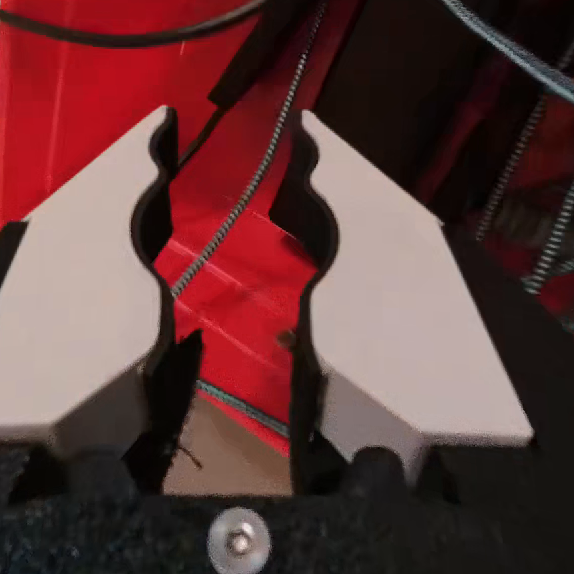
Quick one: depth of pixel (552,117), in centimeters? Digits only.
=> 20.5
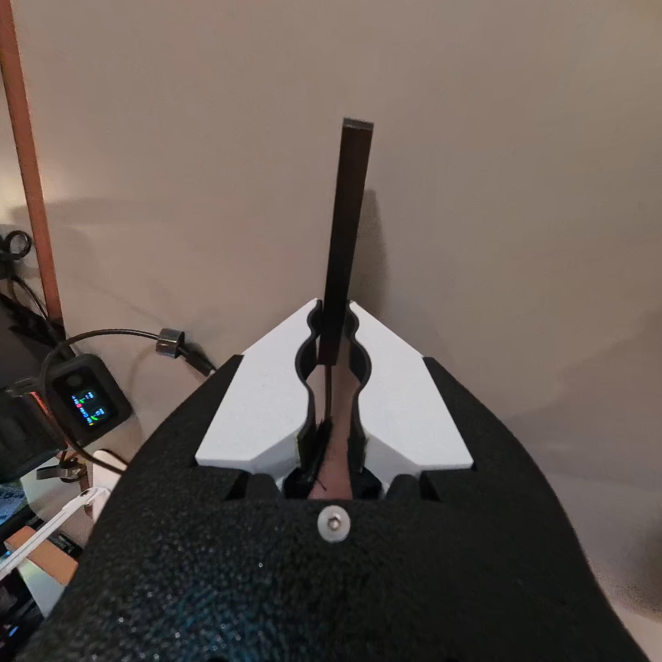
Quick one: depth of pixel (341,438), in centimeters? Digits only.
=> 20.5
